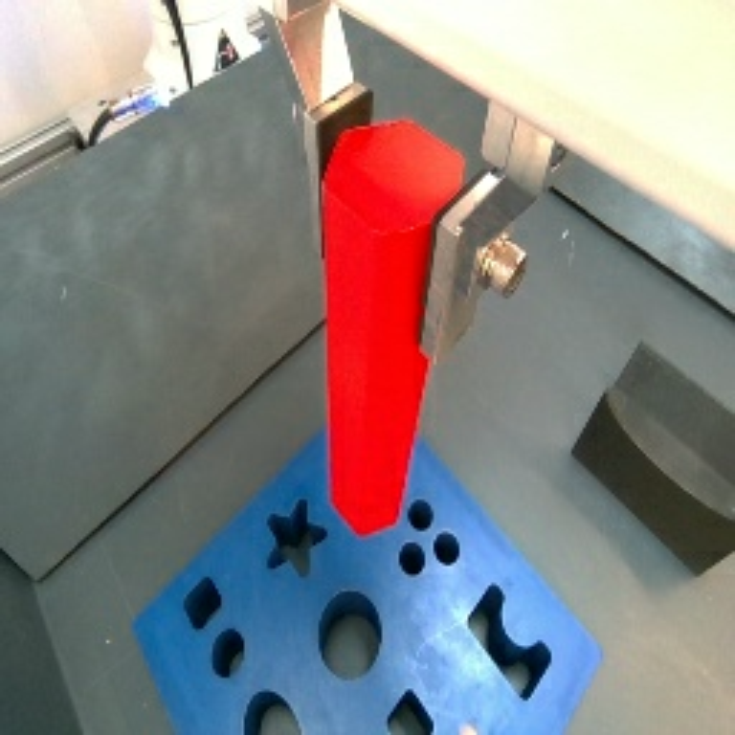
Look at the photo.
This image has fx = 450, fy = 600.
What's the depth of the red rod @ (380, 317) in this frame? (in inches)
~5.4 inches
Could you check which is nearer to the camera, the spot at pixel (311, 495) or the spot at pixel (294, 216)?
the spot at pixel (311, 495)
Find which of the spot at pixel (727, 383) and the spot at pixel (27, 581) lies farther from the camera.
the spot at pixel (727, 383)
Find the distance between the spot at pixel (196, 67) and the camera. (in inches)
~21.0 inches
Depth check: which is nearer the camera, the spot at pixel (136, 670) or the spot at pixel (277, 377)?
the spot at pixel (136, 670)
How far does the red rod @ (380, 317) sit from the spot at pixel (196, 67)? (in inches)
~20.3 inches
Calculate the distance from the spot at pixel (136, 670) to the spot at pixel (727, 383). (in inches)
~22.6 inches
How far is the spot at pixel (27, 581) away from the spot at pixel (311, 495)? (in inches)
~9.7 inches
